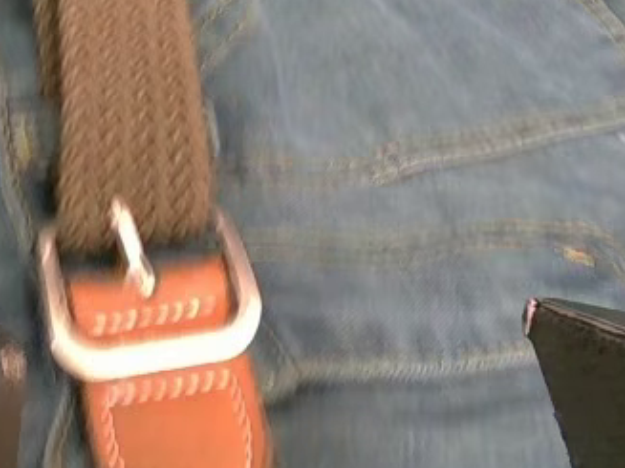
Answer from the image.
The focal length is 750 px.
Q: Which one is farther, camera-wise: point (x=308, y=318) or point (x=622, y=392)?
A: Point (x=308, y=318).
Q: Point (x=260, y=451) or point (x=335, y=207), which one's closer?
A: Point (x=260, y=451).
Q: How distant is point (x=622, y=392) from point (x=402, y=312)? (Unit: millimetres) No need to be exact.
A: 93mm.
